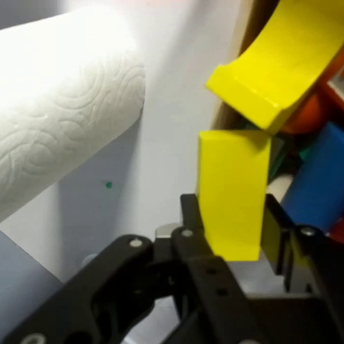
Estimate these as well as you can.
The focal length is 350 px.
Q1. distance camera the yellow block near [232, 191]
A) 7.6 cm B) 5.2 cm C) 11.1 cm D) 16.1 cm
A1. D) 16.1 cm

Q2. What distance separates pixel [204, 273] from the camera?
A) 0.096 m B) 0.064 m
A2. A) 0.096 m

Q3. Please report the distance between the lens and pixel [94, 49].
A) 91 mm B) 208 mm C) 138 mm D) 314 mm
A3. B) 208 mm

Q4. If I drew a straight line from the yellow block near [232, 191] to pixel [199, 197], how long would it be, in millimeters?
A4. 16 mm

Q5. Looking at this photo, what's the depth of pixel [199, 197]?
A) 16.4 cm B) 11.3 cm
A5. A) 16.4 cm

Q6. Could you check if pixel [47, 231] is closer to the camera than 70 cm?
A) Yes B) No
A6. A) Yes

